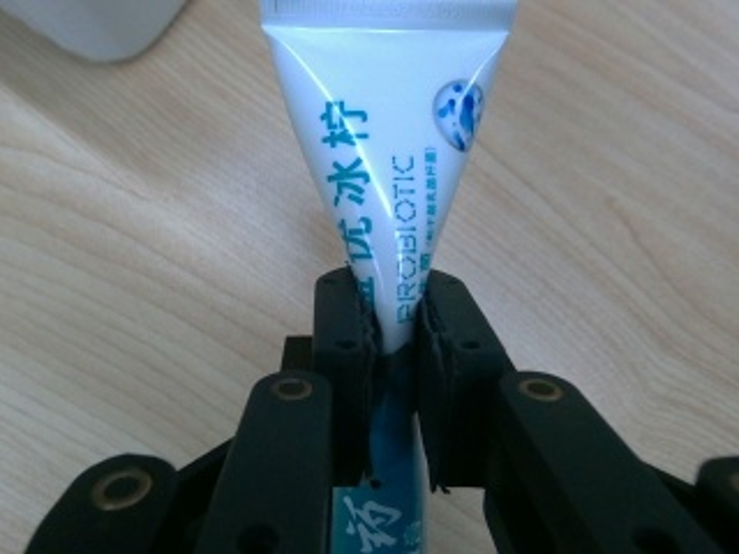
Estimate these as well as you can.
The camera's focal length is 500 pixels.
(1) The surface at x=613, y=128 and the surface at x=673, y=61: distance? Roughly is fine. Reply in plain English.
Solution: The straight-line distance between the surface at x=613, y=128 and the surface at x=673, y=61 is 3 centimetres.
(2) Give an estimate of the distance between the surface at x=726, y=428 and the surface at x=456, y=377. Roughly is fine. Reply in plain English.
Solution: Measured in 3D, the distance from the surface at x=726, y=428 to the surface at x=456, y=377 is 15 centimetres.
(3) Determine the additional camera distance of the surface at x=613, y=128 over the surface at x=456, y=377. Roughly is fine. Reply in plain English.
Solution: Seen from the camera, the surface at x=613, y=128 lies further off than the surface at x=456, y=377 by about 11 centimetres.
(4) From where the camera sits, does the surface at x=673, y=61 lie nearer than the surface at x=458, y=412? Answer yes or no.
Solution: no
(5) From the camera, how far is the surface at x=726, y=428? Roughly is fine. Reply in plain English.
Solution: In this image, the depth of the surface at x=726, y=428 is roughly 18 centimetres.
